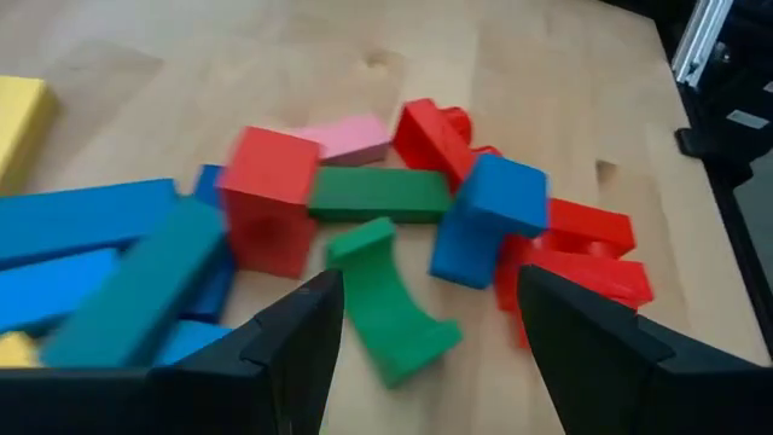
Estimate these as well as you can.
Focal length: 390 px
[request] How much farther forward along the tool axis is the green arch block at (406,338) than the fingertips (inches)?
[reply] 1.0 inches
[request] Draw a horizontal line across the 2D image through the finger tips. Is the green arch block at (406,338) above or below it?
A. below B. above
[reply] A. below
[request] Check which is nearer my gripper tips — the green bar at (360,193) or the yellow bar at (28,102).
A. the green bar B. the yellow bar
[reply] A. the green bar
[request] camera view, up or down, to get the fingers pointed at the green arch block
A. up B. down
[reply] B. down
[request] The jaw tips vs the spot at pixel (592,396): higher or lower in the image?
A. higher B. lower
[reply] A. higher
